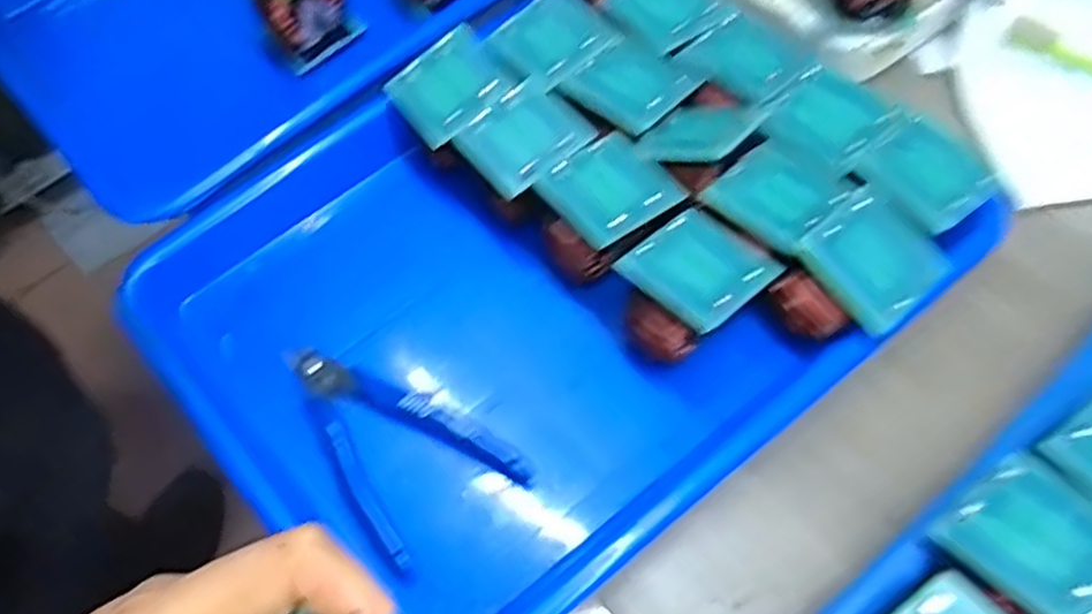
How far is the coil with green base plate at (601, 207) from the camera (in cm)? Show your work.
Edges: (553, 259), (662, 166)
True size ≈ 6.5 cm
Size in the image = √((662 − 553)² + (259 − 166)²) = 143 px
Focal length ≈ 810 px
Depth = focal length × true size / size in the image = 810 × 6.5 / 143 = 36.8 cm
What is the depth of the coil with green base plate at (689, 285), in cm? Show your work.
Edges: (634, 342), (753, 242)
True size ≈ 6.6 cm
Size in the image = √((753 − 634)² + (342 − 242)²) = 155 px
Depth = focal length × true size / size in the image = 810 × 6.6 / 155 = 34.5 cm
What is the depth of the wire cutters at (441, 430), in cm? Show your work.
Edges: (295, 357), (529, 484)
True size ≈ 11.6 cm
Size in the image = √((529 − 295)² + (484 − 357)²) = 266 px
Depth = focal length × true size / size in the image = 810 × 11.6 / 266 = 35.3 cm
